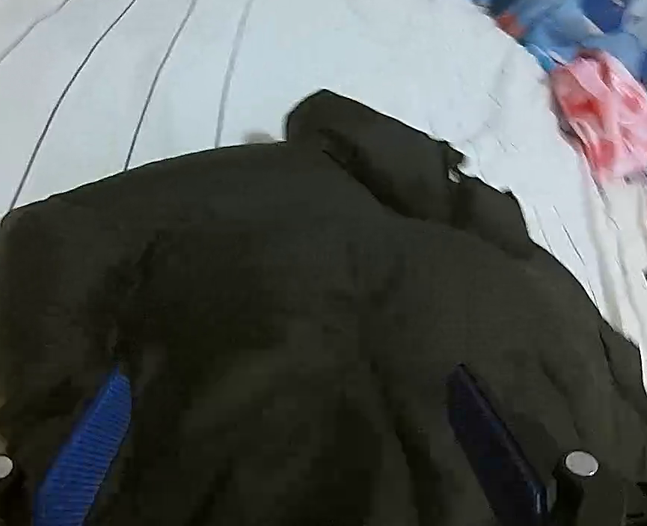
<question>Could you estimate how far point column 437, row 1 is from the camera?</question>
<answer>28.0 inches</answer>
<question>Which one is closer to the lens, point column 182, row 94 or point column 503, row 79, in this image?</question>
<answer>Point column 182, row 94</answer>
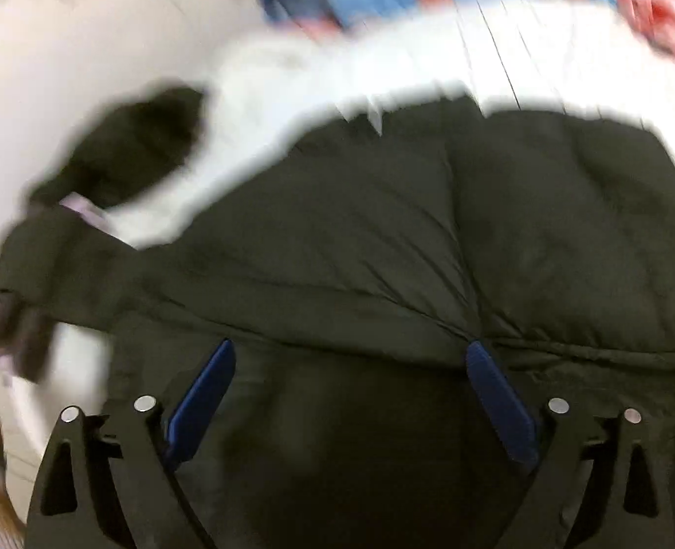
<question>Could you estimate how far point column 146, row 247 is from the camera?</question>
<answer>15.7 inches</answer>
<question>Which one is closer to the lens, point column 408, row 330 or point column 532, row 101, in this image?</question>
<answer>Point column 408, row 330</answer>
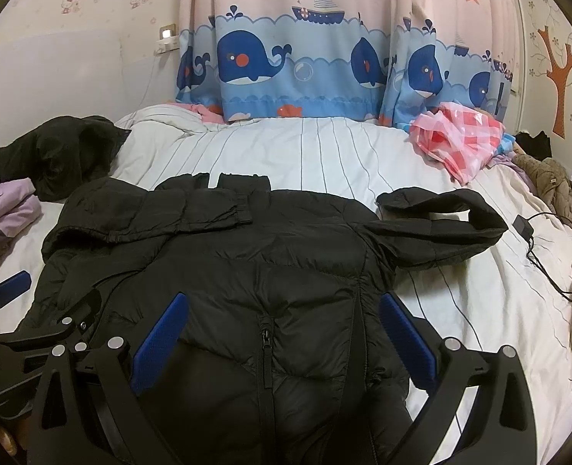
<question>Could you estimate how far point column 272, row 112 is from the camera?</question>
<answer>33.9 inches</answer>
<question>Which one is closer to the lens, point column 137, row 353 or point column 453, row 278, in this image?</question>
<answer>Point column 137, row 353</answer>
